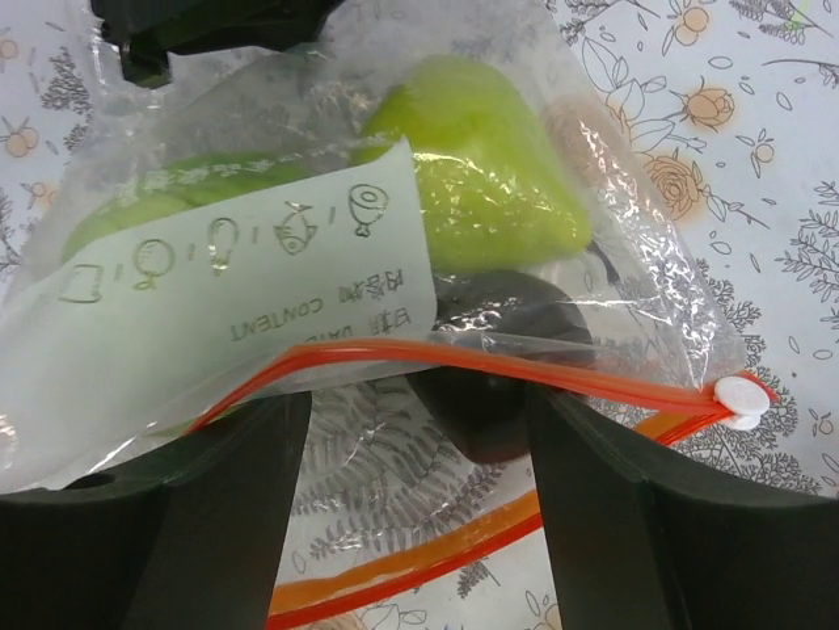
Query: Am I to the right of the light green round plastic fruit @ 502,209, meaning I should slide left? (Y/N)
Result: N
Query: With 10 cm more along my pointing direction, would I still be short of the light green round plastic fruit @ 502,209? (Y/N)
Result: N
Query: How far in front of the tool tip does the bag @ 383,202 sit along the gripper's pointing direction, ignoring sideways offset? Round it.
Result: Counting only the direction the gripper points, the bag @ 383,202 is ahead of the jaw tips by 2 cm.
